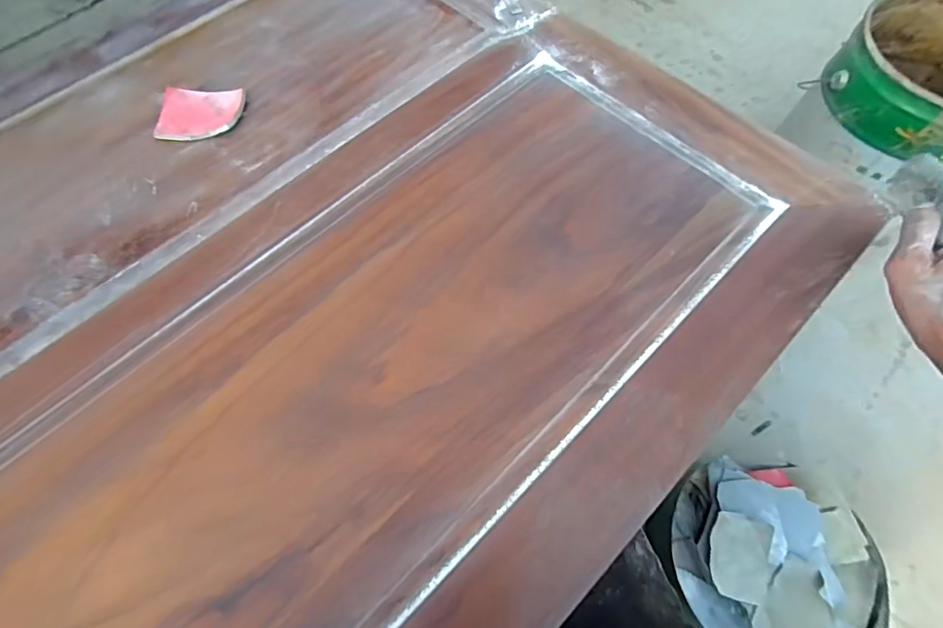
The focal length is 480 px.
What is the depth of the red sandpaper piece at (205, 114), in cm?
58.2
